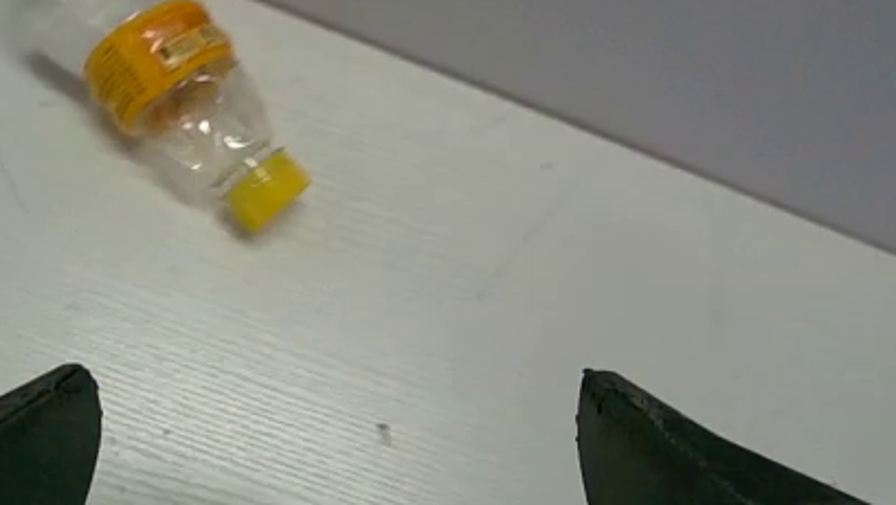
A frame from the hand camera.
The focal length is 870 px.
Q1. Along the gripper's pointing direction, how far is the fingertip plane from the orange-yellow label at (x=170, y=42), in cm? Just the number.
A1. 19.1

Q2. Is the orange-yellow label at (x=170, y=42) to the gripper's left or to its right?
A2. left

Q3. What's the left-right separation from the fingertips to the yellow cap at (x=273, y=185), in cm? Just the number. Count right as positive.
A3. -3.2

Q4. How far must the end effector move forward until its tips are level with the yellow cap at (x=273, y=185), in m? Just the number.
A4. 0.163

